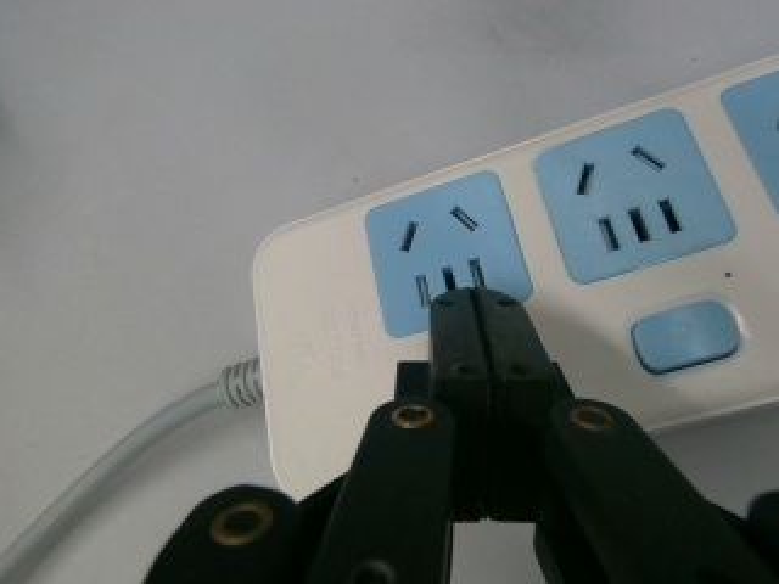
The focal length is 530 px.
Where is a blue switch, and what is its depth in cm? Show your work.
Position in the image: (685, 337)
Edge pixels: (634, 349), (735, 323)
Size in pixels = √((735 − 634)² + (349 − 323)²) = 104 px
Physical size ≈ 1.9 cm
Depth = focal length × physical size ÷ size in pixels = 530 × 1.9 ÷ 104 = 9.7 cm
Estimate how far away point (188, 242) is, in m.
0.184
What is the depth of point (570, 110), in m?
0.155
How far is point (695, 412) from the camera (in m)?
0.099
